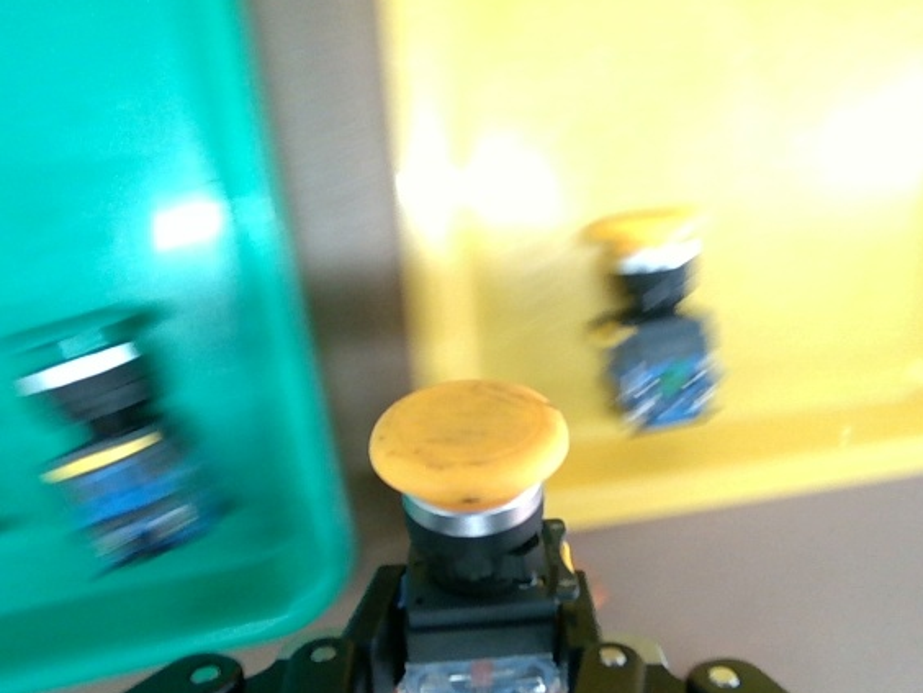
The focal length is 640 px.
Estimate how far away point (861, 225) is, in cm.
26.9
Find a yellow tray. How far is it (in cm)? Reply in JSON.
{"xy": [853, 128], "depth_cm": 25.9}
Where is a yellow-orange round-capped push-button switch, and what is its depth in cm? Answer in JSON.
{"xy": [463, 446], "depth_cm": 12.1}
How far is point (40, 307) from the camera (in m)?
0.208
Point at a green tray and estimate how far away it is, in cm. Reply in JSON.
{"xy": [139, 208], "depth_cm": 20.8}
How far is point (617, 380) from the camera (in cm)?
24.7
